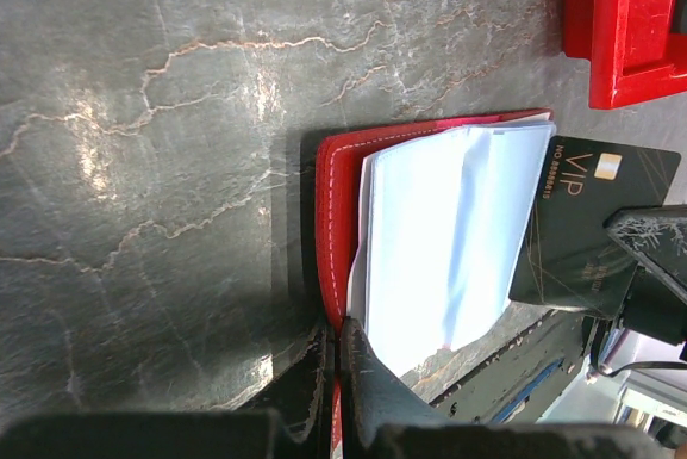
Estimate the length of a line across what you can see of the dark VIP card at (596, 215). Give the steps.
Real size ≈ 8.0 cm
Edges: (572, 309), (616, 144)
Size in the image = √((616 − 572)² + (309 − 144)²) = 171 px
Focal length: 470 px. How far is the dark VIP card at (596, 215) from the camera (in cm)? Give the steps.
Distance from the camera = focal length × real size ÷ size in the image = 470 × 8.0 ÷ 171 = 22.0 cm
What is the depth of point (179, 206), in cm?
10.4
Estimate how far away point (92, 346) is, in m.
0.100
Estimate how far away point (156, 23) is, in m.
0.089
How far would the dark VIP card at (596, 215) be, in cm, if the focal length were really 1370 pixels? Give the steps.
Distance from the camera = focal length × real size ÷ size in the image = 1370 × 8.0 ÷ 171 = 64.1 cm
